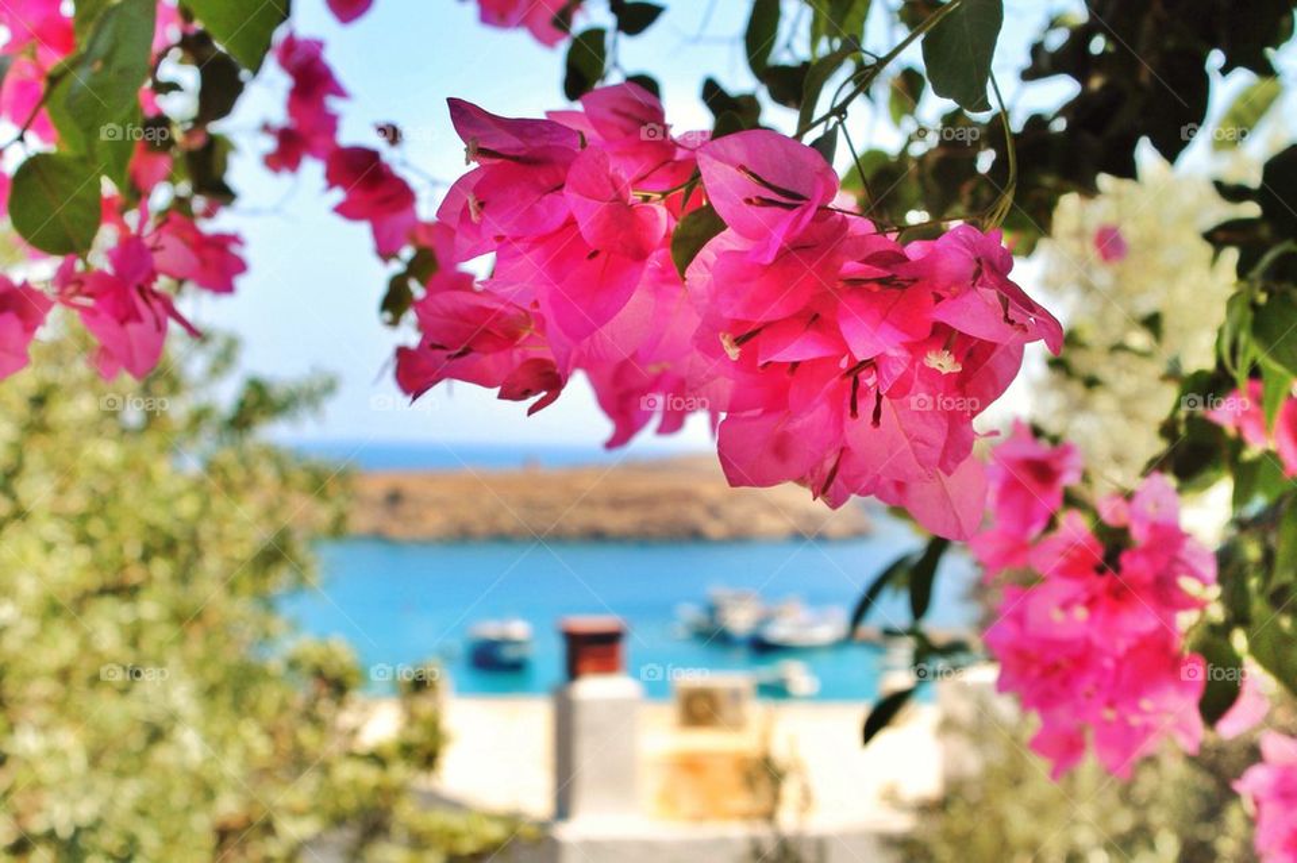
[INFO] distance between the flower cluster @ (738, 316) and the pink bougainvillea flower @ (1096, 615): 6.8 in
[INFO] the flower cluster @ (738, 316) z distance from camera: 24.0 in
